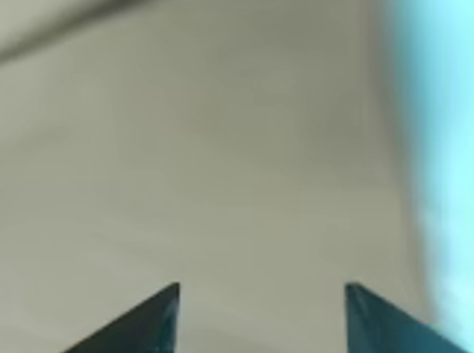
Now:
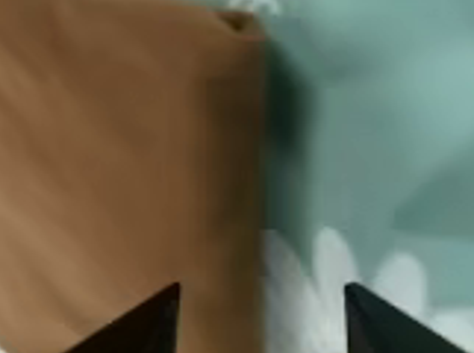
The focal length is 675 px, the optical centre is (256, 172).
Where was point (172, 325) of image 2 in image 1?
on the gripper
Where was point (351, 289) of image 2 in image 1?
on the gripper
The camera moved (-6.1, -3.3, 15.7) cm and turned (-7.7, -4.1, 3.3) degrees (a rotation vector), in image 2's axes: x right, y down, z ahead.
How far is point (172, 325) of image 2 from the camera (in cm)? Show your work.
In image 1: it moves with the camera, so can't triangulate
Depth ~ 17.8 cm
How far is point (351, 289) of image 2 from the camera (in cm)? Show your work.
In image 1: it moves with the camera, so can't triangulate
Depth ~ 19.0 cm
